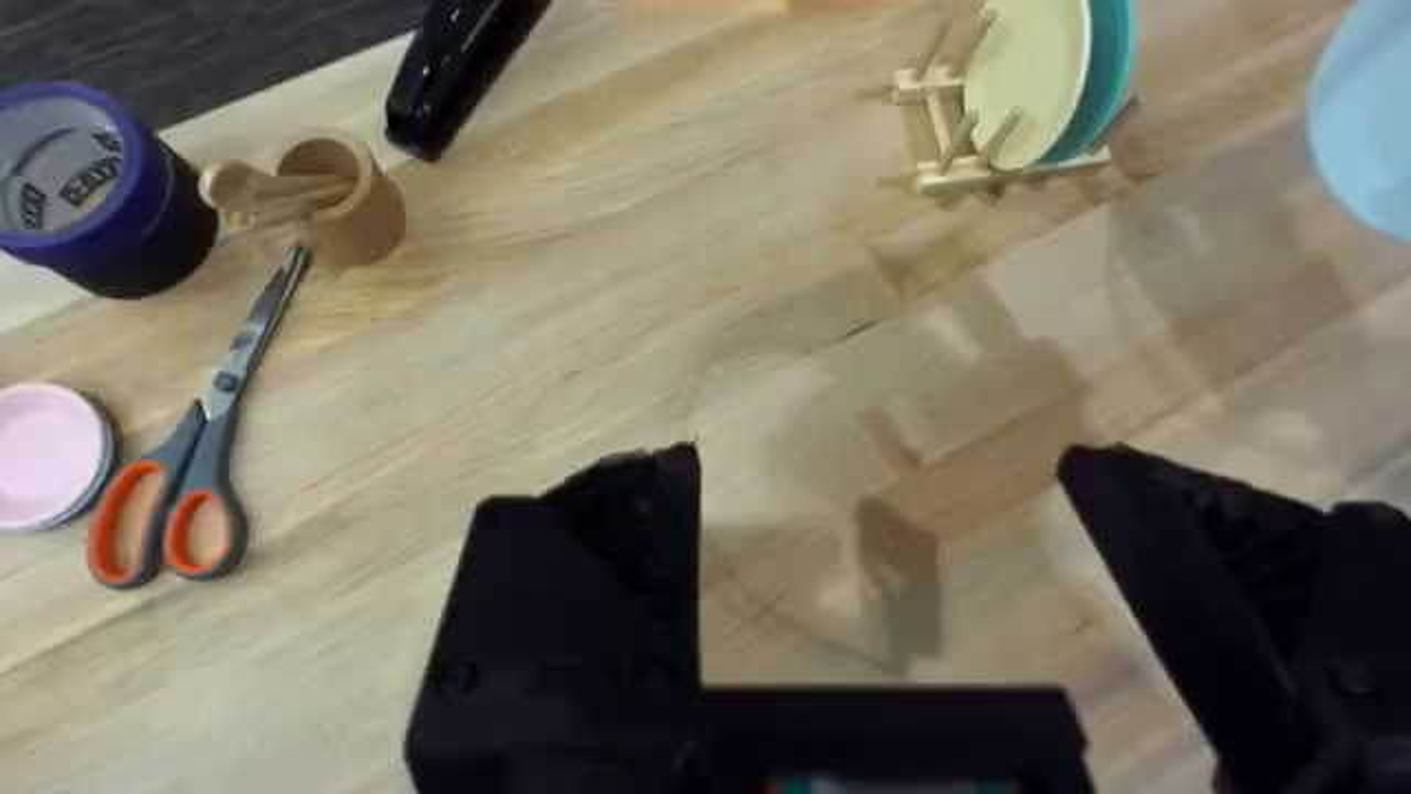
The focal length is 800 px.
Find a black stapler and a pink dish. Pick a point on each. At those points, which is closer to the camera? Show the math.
Black stapler: pixel (472, 31), depth ≈ 49.5 cm
Pink dish: pixel (56, 433), depth ≈ 43.9 cm
Depths: 43.9 < 49.5
Closer to the camera: pink dish
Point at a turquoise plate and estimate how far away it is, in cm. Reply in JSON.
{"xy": [1114, 36], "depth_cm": 42.4}
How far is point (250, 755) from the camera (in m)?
0.413
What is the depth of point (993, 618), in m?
0.451
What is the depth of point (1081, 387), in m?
0.489
